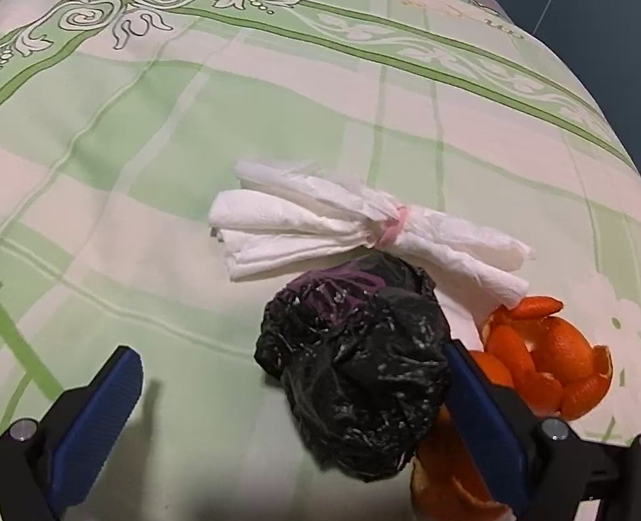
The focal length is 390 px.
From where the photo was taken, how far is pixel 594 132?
0.313m

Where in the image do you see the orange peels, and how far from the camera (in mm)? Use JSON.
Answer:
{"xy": [546, 363], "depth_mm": 143}

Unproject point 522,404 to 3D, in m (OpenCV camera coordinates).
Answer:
(0.051, 0.036, 0.083)

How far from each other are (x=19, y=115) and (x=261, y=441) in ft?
0.808

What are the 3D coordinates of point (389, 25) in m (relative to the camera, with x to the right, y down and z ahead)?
(0.076, -0.239, 0.344)

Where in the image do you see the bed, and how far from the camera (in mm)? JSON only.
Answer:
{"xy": [224, 78], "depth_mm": 241}

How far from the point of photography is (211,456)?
0.387 feet

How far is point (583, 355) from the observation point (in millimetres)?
139

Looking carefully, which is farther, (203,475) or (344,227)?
(344,227)

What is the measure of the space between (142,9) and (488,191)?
0.343 m

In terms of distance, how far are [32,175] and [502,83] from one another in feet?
1.276

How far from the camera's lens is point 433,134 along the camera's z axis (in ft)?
0.839

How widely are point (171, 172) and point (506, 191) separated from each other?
0.209 metres

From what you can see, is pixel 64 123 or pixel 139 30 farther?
pixel 139 30

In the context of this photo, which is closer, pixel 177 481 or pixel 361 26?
pixel 177 481

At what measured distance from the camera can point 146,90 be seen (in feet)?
0.726

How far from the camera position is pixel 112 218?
0.167 metres

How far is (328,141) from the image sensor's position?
0.742 ft

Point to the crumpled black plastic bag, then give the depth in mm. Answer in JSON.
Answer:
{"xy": [356, 369], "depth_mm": 104}

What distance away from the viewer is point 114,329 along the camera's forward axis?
0.138m
